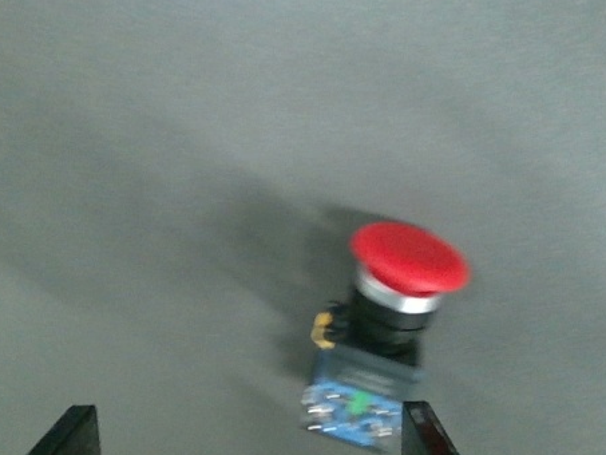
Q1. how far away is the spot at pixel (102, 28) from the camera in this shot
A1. 18.0 centimetres.

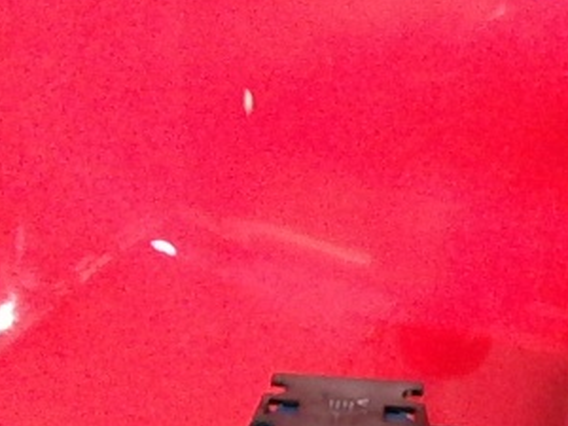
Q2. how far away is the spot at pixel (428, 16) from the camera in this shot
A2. 16.0 centimetres.

